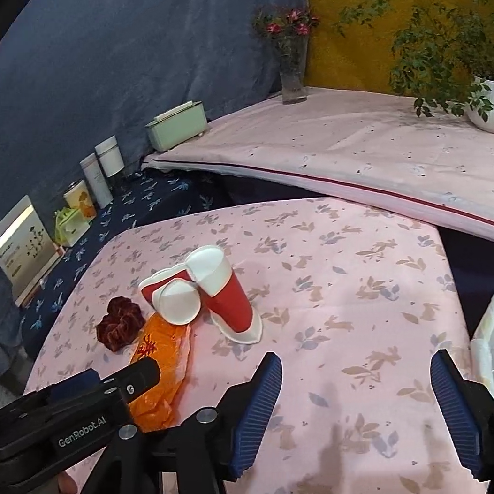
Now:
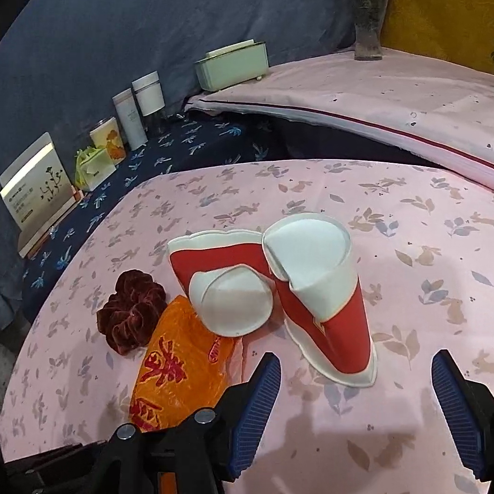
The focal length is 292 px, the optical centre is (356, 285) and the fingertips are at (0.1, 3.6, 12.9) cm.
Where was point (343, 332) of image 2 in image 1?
[229, 306]
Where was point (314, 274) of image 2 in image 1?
[203, 273]
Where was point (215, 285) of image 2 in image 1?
[163, 293]
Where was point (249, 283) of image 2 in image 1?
[183, 288]
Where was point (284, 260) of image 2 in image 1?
[192, 270]
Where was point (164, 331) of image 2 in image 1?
[145, 331]
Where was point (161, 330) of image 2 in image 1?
[143, 332]
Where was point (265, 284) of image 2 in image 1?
[193, 287]
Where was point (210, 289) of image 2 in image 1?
[161, 297]
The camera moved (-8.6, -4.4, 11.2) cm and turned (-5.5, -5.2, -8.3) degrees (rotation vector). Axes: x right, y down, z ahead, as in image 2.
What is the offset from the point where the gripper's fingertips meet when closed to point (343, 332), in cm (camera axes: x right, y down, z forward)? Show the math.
Same point in image 1: (229, 306)
Lens distortion: too large to triangulate
Depth by eye ~ 13.6 cm
Right of the camera = (x - centre x) * depth / focal length = (343 - 356) * 13.6 / 292 = -0.6 cm
Down from the camera = (y - centre y) * depth / focal length = (332 - 285) * 13.6 / 292 = 2.2 cm
From the fingertips = (right, down, depth) - fingertips = (-0.6, 2.2, 13.6) - (0.1, 3.6, 12.9) = (-0.7, -1.4, 0.7) cm
Would closing now pinch that exact spot? maybe
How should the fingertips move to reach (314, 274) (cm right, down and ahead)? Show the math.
Same point in image 1: (203, 273)
Lens distortion: too large to triangulate
Depth by eye ~ 11.8 cm
Right of the camera = (x - centre x) * depth / focal length = (314 - 356) * 11.8 / 292 = -1.7 cm
Down from the camera = (y - centre y) * depth / focal length = (274 - 285) * 11.8 / 292 = -0.4 cm
From the fingertips = (right, down, depth) - fingertips = (-1.7, -0.4, 11.8) - (0.1, 3.6, 12.9) = (-1.8, -4.0, -1.1) cm
Would closing now pinch that exact spot? no
